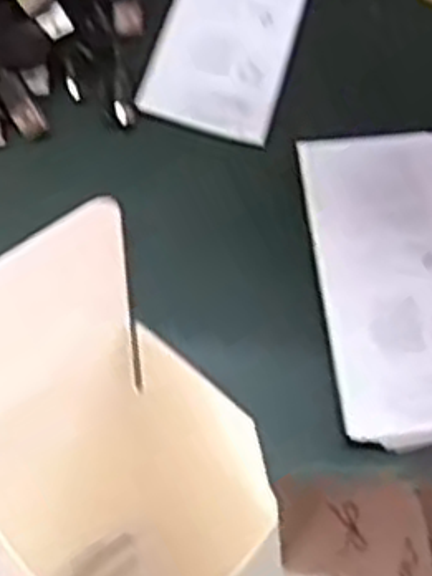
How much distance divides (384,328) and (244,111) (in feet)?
0.37

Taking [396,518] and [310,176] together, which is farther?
[396,518]

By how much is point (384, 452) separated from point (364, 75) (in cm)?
16.1

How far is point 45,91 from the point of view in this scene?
436mm

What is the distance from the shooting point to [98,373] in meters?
0.28

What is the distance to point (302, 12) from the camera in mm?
454

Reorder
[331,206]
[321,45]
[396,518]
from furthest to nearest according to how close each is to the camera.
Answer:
1. [396,518]
2. [321,45]
3. [331,206]

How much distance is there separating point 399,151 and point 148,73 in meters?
0.11

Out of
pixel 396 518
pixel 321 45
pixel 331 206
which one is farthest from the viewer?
pixel 396 518

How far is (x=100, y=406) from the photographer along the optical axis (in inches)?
11.05

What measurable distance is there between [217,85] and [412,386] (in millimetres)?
154

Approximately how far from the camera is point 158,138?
433 mm

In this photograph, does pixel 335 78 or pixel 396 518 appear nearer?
pixel 335 78

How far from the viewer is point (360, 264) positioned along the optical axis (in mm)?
400

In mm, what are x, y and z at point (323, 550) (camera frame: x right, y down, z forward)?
(50, 120, 494)

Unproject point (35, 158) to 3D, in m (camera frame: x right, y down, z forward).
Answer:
(-0.076, -0.055, 0.433)

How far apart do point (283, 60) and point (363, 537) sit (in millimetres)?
230

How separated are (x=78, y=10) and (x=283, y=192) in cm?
11.5

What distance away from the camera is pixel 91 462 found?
11.31 inches

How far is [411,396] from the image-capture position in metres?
0.38

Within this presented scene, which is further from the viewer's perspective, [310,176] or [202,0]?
[202,0]

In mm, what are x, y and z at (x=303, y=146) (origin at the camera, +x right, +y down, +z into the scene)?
(36, -57, 414)

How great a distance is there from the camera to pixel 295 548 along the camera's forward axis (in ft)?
1.59
